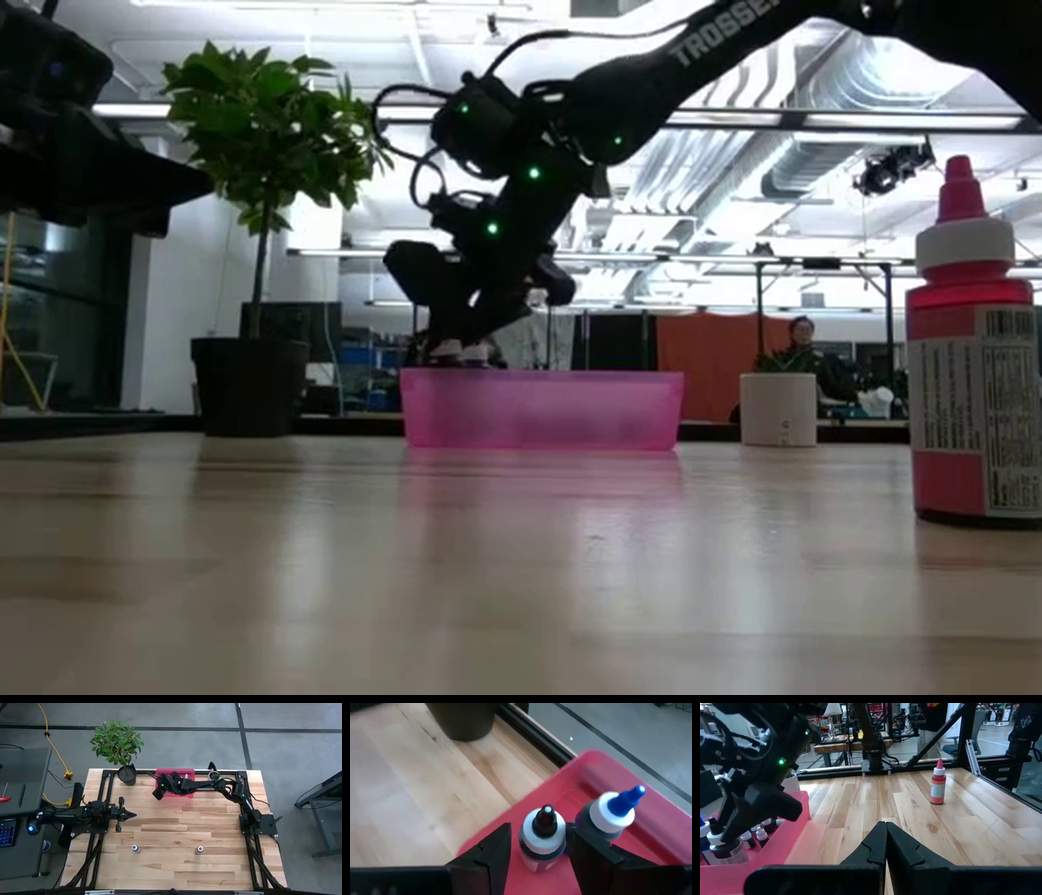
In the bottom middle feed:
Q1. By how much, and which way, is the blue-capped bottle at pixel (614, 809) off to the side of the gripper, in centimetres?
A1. Right by 4.9 centimetres

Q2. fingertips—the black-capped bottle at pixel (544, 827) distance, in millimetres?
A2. 8 millimetres

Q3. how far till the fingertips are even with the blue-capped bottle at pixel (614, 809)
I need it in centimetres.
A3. 0.9 centimetres

